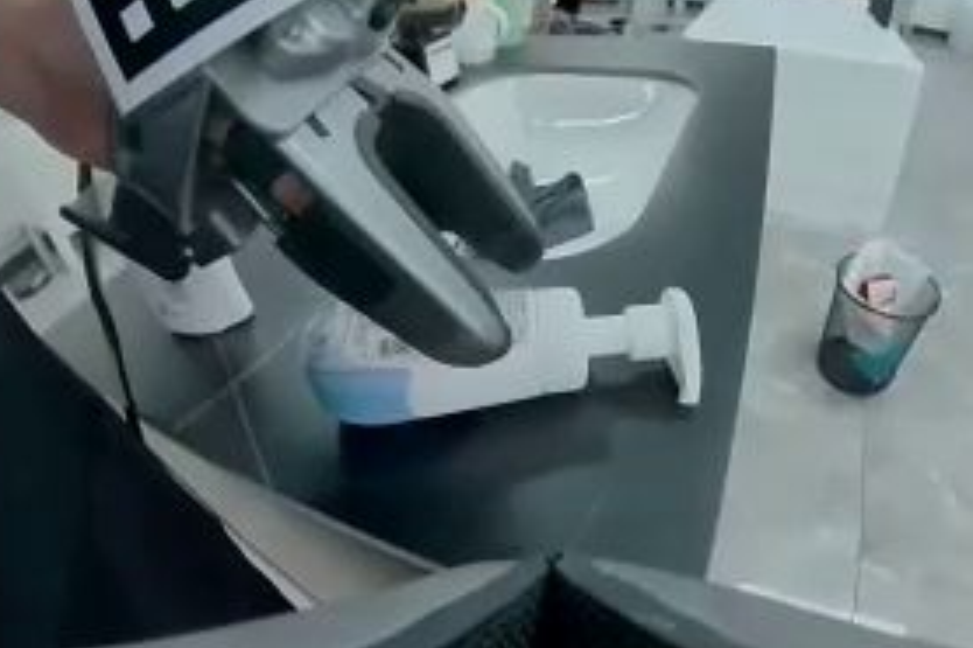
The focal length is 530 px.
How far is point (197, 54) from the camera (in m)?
0.113
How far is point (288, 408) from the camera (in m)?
0.247
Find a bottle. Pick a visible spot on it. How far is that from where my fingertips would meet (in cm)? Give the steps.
Where the fingertips would meet: pixel (527, 547), depth ≈ 10.7 cm
Bottle: pixel (365, 376), depth ≈ 20.6 cm
Forward = object depth - fingertip depth = 20.6 - 10.7 = 9.9 cm
Right of the fingertips ≈ -7.2 cm
Down from the fingertips ≈ -2.2 cm
Total distance = sqrt(forward^2 + right^2 + down^2) = sqrt(9.9^2 + (-7.2)^2 + (-2.2)^2) = 12.4 cm
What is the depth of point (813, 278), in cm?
152.0
